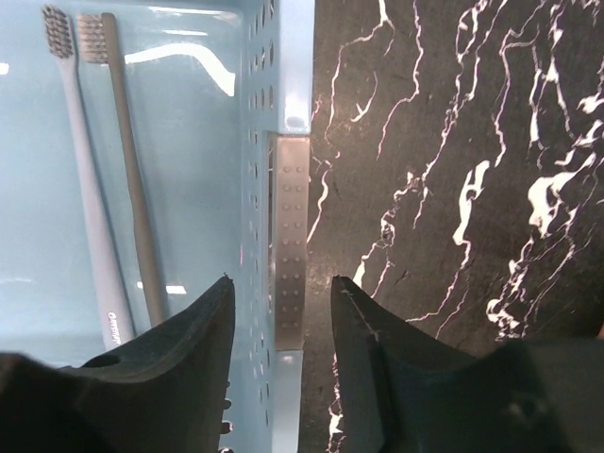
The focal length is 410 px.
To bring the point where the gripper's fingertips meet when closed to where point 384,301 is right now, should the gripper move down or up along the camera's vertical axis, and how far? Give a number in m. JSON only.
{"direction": "down", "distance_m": 0.026}

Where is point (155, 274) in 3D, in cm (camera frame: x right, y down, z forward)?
(-8.0, 2.6, 21.9)

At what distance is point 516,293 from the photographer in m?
0.275

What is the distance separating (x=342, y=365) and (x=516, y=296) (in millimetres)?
212

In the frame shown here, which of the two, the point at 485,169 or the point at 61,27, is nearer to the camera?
the point at 61,27

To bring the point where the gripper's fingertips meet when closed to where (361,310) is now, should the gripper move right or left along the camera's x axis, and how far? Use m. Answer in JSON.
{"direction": "right", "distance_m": 0.022}

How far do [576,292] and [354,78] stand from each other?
0.703ft

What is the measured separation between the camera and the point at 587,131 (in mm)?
254

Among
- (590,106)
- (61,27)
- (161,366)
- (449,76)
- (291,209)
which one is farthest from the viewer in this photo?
(590,106)

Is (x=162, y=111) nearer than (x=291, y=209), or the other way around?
(x=291, y=209)

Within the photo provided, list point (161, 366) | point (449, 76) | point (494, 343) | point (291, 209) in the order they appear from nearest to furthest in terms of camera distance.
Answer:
point (161, 366), point (291, 209), point (449, 76), point (494, 343)

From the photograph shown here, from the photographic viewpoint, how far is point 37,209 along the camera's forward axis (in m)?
0.198

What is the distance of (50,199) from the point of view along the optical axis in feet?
0.648

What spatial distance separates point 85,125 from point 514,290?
0.898ft

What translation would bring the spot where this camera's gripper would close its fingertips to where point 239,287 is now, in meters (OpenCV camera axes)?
(-0.029, 0.014, 0.080)

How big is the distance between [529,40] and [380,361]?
23.2cm

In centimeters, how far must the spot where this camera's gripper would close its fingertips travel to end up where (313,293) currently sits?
9.9

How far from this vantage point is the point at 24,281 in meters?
0.205

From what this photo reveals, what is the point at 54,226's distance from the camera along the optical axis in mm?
201

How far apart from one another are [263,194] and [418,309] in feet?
0.511

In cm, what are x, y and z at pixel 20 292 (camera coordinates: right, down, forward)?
(-14.7, 3.4, 20.6)

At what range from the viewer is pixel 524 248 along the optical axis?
26.7cm

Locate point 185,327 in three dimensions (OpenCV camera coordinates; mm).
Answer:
(-27, 23, 93)

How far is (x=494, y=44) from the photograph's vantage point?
0.746ft

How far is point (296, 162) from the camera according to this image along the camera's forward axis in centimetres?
13.1

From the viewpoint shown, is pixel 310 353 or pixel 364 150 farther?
pixel 310 353

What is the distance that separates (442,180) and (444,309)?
85 mm
